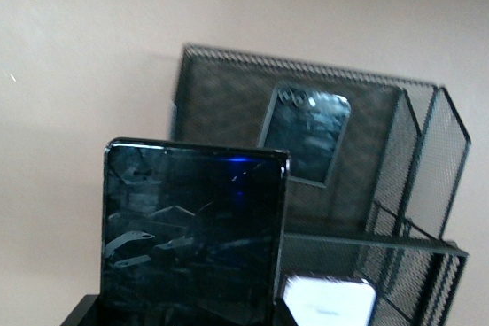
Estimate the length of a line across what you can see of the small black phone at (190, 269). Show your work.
Physical size ≈ 6.9 cm
Edge pixels: (102, 266), (276, 273)
Size in pixels = √((276 − 102)² + (273 − 266)²) = 174 px
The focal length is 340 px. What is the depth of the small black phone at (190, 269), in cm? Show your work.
Depth = focal length × physical size ÷ size in pixels = 340 × 6.9 ÷ 174 = 13.5 cm
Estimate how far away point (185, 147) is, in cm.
12.8
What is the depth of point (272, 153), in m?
0.125
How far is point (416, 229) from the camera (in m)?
0.327
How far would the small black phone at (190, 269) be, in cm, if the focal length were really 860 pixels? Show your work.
Depth = focal length × physical size ÷ size in pixels = 860 × 6.9 ÷ 174 = 34.1 cm
